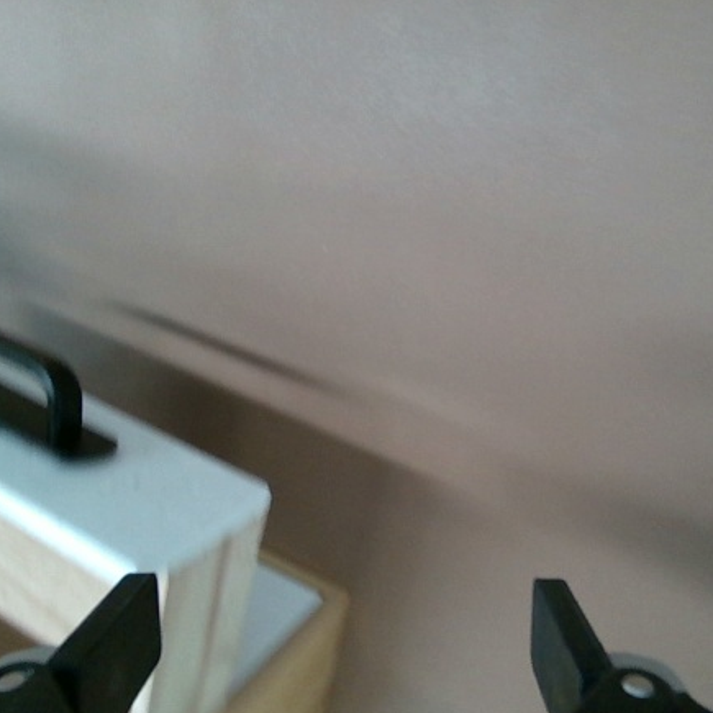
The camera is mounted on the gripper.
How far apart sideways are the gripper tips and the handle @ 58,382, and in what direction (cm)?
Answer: 12.9 cm left
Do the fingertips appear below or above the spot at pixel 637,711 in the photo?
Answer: above
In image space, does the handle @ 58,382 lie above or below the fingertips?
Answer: above
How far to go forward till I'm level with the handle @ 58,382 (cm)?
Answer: 10.8 cm
